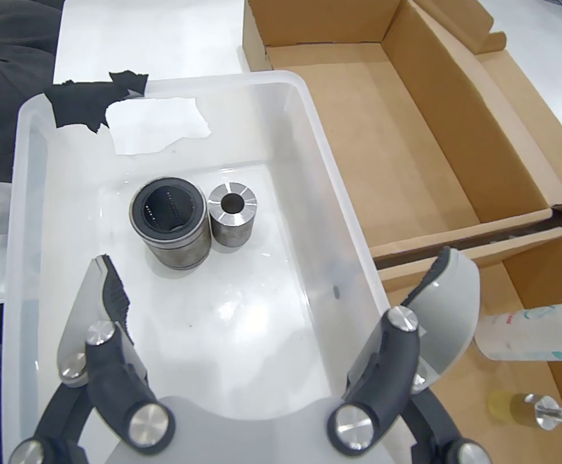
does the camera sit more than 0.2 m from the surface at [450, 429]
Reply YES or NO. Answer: NO.
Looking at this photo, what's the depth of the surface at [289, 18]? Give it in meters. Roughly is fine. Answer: The surface at [289, 18] sits about 0.33 m away.
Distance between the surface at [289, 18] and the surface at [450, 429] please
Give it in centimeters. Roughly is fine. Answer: Approximately 41 cm.
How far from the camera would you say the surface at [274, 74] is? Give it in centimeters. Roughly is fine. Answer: It's roughly 20 cm from the lens.
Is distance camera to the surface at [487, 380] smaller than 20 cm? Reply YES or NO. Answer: NO.
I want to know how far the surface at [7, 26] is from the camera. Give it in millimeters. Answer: Depth: 366 mm.
